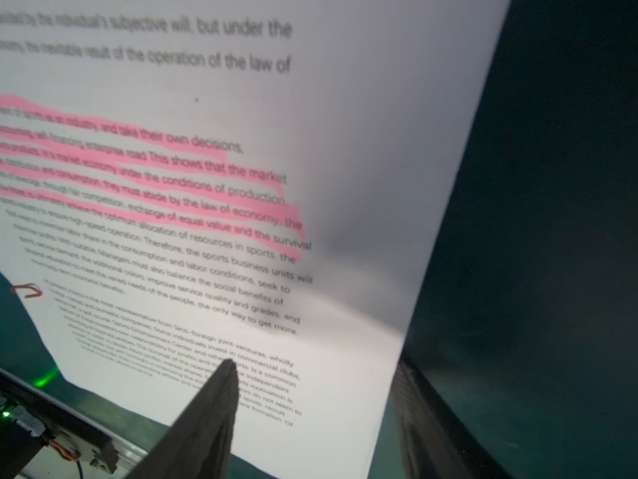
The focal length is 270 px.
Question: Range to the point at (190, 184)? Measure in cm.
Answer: About 8.0 centimeters from the camera.

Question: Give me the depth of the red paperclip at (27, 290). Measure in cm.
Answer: Approximately 14.8 centimeters.

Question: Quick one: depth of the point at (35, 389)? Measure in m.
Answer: Its depth is about 0.250 meters.

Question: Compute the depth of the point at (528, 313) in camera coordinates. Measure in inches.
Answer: Roughly 3.0 inches from the viewpoint.

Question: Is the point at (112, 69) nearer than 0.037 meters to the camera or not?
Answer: No

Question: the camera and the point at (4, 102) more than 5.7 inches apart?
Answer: No

